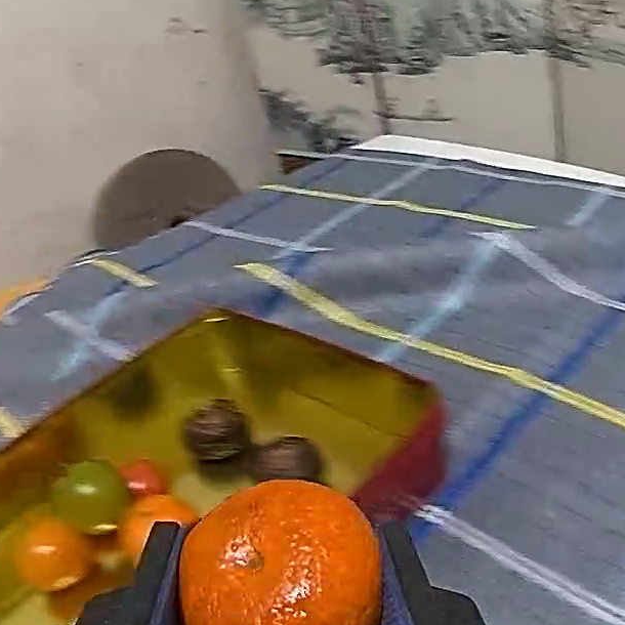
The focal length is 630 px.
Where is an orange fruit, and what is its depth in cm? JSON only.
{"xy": [283, 564], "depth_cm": 9.5}
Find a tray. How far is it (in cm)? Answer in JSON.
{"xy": [374, 420], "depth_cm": 33.6}
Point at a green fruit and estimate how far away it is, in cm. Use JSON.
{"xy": [89, 495], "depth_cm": 28.2}
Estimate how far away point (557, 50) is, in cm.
98.8
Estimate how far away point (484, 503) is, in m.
0.283
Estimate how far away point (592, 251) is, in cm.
40.6
